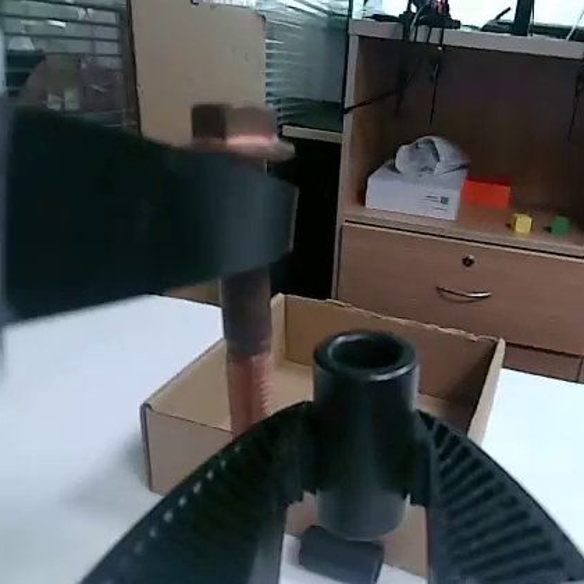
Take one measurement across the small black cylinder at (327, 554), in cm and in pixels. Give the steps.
Actual size ≈ 4.2 cm
Edge pixels: (299, 547), (380, 568)
Apparent size = sqrt((380 - 299)^2 + (568 - 547)^2) = 84 px
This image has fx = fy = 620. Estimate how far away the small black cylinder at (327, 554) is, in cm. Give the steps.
Distance from the camera = focal length * actual size / apparent size = 620 * 4.2 / 84 = 31.0 cm
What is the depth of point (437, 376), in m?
0.489
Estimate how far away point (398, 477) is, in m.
0.129
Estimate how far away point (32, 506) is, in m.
0.343
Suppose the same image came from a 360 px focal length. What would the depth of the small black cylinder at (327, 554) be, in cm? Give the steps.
Distance from the camera = focal length * actual size / apparent size = 360 * 4.2 / 84 = 18.0 cm
